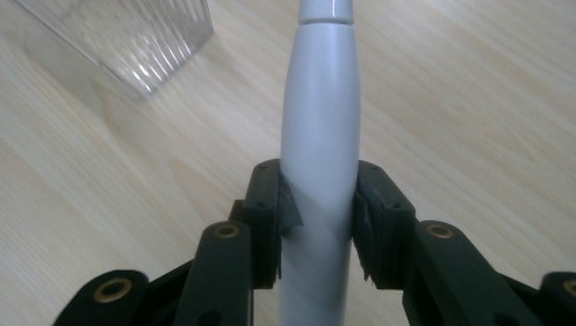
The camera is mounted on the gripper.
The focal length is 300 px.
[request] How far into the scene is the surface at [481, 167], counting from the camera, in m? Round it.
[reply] 0.21 meters.
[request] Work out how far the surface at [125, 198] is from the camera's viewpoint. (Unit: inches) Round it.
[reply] Close to 8 inches.
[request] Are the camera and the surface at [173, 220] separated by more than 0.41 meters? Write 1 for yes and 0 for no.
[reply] 0
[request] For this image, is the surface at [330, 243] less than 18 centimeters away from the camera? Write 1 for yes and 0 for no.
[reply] 1
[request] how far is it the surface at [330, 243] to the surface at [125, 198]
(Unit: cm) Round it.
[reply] Somewhere around 17 centimeters.
